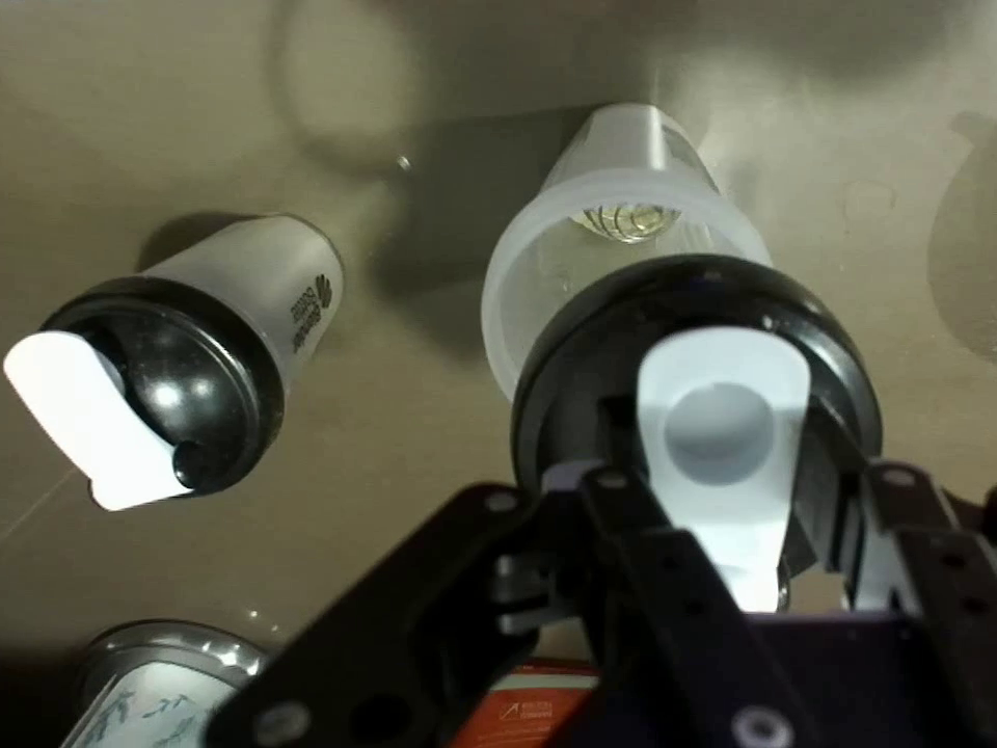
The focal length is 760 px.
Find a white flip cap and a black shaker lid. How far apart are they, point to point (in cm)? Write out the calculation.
White flip cap: pixel (62, 377), depth ≈ 26.7 cm
Black shaker lid: pixel (187, 354), depth ≈ 28.8 cm
Gap across the image ≈ 3.3 cm
Depth gap = 28.8 - 26.7 = 2.1 cm
Straight-line distance = √(gap across the image² + depth gap²) = √(3.3² + 2.1²) = 3.9 cm
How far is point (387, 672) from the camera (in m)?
0.086
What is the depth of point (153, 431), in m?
0.285
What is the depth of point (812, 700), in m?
0.082
